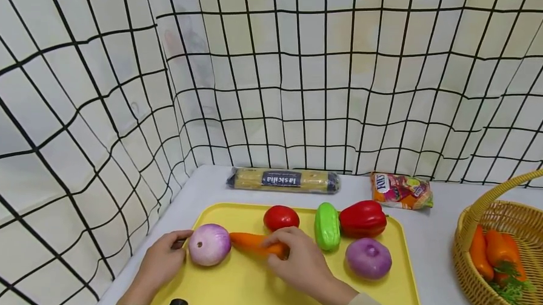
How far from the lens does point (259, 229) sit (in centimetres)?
60.5

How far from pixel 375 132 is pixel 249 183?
327mm

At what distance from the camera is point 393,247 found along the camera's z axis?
545 millimetres

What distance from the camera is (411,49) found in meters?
0.539

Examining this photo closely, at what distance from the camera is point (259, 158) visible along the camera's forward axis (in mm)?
805

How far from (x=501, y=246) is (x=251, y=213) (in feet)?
1.523

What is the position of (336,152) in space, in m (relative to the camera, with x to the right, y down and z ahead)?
(0.168, 0.000, 0.749)

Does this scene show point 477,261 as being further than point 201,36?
No

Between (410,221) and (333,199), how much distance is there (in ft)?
0.570

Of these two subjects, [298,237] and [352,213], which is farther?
[352,213]

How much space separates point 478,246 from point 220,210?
50.7 centimetres

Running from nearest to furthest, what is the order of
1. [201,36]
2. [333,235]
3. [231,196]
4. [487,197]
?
[487,197]
[333,235]
[201,36]
[231,196]

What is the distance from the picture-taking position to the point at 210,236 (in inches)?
20.85

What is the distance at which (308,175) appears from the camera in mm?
706

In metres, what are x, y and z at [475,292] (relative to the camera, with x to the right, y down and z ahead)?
(0.323, 0.247, 0.431)

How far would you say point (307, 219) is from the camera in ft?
2.038

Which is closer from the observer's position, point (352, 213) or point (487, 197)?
point (487, 197)

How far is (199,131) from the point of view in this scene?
0.763 metres

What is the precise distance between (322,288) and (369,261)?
12.5 centimetres

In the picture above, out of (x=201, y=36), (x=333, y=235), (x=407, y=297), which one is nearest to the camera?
(x=407, y=297)

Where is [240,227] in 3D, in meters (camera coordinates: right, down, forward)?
(-0.063, 0.169, 0.609)

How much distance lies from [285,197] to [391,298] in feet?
1.033

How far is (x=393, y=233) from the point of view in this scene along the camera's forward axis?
574mm
